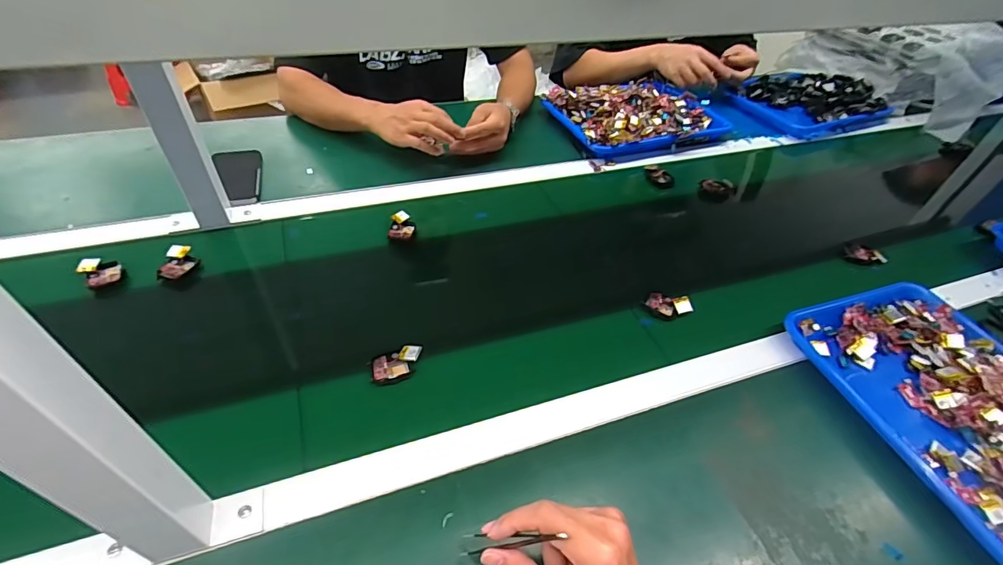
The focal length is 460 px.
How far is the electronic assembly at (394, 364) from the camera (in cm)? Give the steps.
Endpoints: (371, 372), (422, 350)
Real size ~ 6.1 cm
Size in the image = sqrt((422 - 371)**2 + (372 - 350)**2) = 56 px
Depth = focal length * real size / size in the image = 460 * 6.1 / 56 = 50.1 cm
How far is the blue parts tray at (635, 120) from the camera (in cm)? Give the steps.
Endpoints: (541, 98), (731, 128)
Real size ~ 40.1 cm
Size in the image = sqrt((731 - 541)**2 + (128 - 98)**2) = 192 px
Depth = focal length * real size / size in the image = 460 * 40.1 / 192 = 96.1 cm
